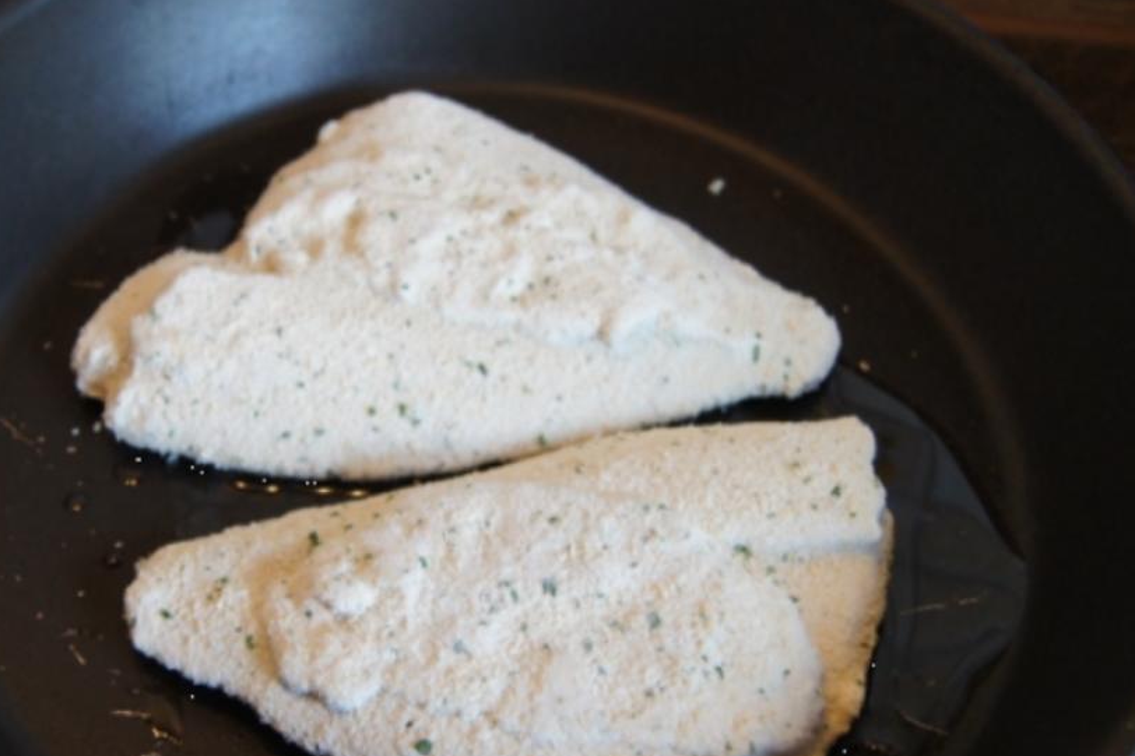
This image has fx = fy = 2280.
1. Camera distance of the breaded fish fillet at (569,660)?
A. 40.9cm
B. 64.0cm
A
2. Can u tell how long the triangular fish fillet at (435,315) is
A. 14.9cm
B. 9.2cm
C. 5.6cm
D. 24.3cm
A
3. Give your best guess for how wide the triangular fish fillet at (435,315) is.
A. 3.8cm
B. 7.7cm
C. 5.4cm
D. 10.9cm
B
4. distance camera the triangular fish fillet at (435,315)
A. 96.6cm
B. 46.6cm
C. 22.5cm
B
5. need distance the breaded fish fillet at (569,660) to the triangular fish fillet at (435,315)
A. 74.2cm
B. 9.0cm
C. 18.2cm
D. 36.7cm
B
